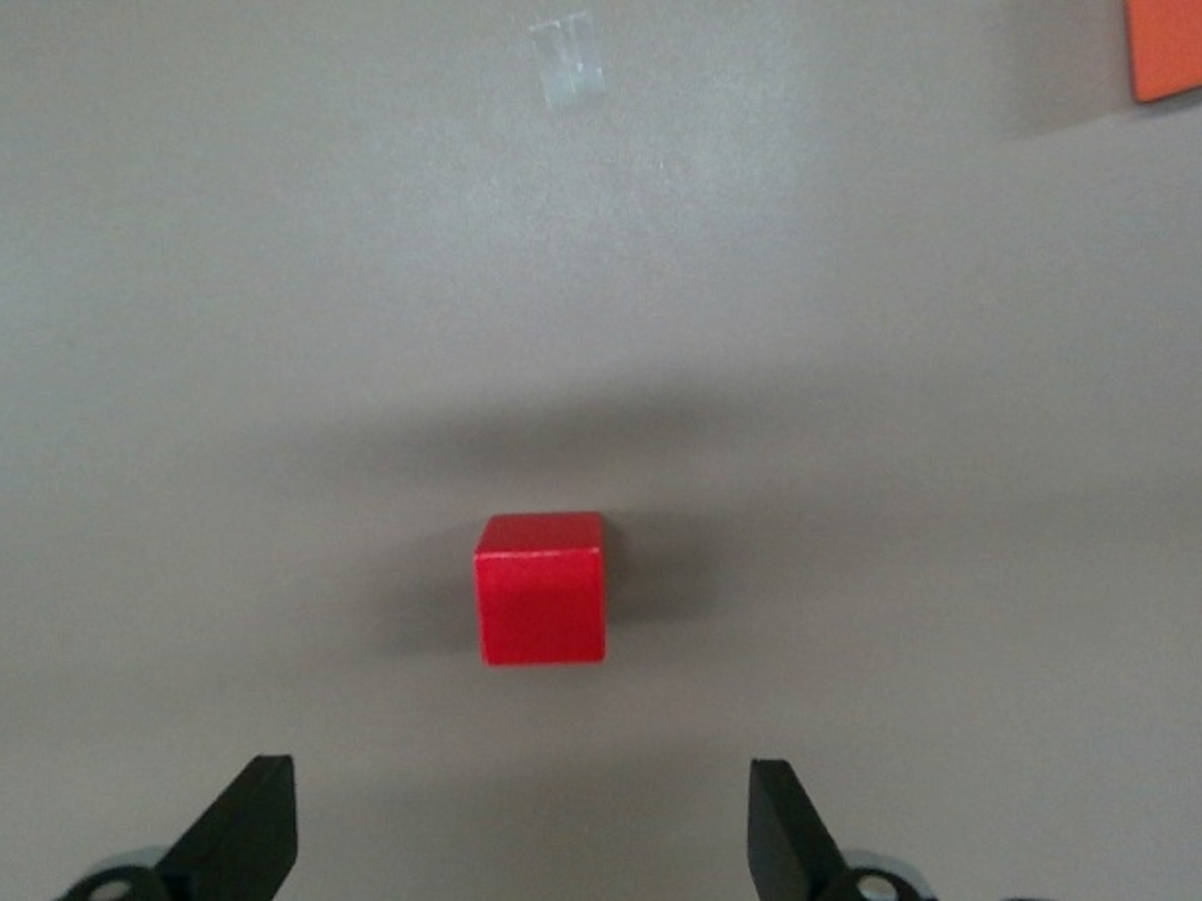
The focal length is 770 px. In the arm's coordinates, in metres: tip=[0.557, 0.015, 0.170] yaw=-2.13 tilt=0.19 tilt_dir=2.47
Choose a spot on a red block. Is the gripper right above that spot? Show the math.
Red block: at (538, 560)
Where the gripper would land: (553, 553)
Error right in the picture ≈ -0.005 m
Error up in the picture ≈ -0.002 m
Picture right, in the arm's axes = (cos(yaw), sin(yaw)) = (cos(-2.13), sin(-2.13)) = (-0.531, -0.848)
Picture up, in the arm's axes = (-sin(yaw), cos(yaw)) = (0.848, -0.531)
Move = error right × picture right + error up × picture up = -0.005 × (-0.531, -0.848) + (-0.002) × (0.848, -0.531) = (0.001, 0.005) m
Target = tip + move = (0.557, 0.015) + (0.001, 0.005) = (0.558, 0.020) m
Distance to move = √(0.001² + 0.005²) = 0.005 m
Lined up (within 0.02 m)? 0.005 < 0.02, so yes
